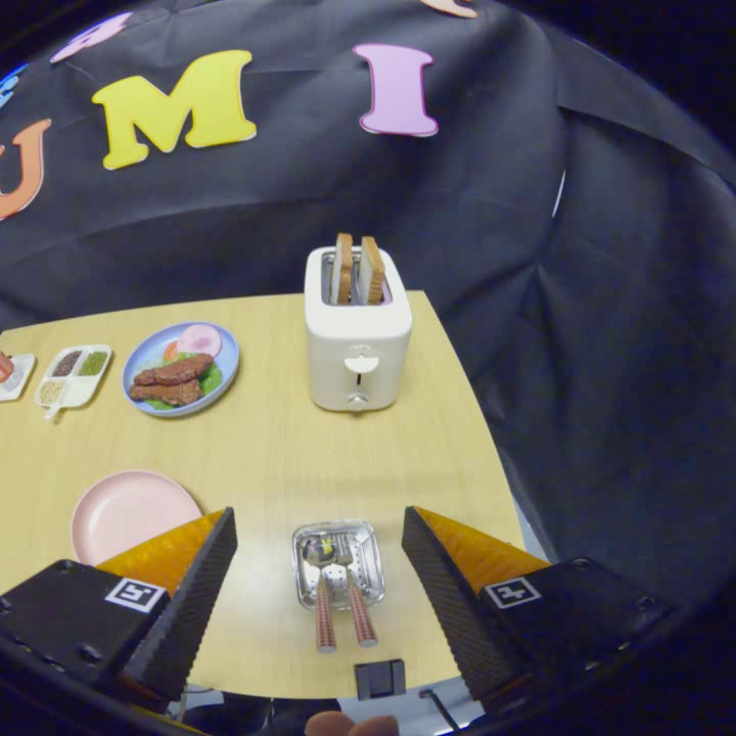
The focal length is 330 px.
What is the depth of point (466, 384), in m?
0.49
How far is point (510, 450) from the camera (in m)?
0.89
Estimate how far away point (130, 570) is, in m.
0.07
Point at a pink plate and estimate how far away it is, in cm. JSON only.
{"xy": [135, 504], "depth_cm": 34.0}
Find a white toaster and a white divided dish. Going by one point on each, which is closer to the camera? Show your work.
White toaster: at (357, 330), depth ≈ 33.9 cm
White divided dish: at (76, 384), depth ≈ 45.9 cm
Comparison: 33.9 < 45.9
Closer to the camera: white toaster
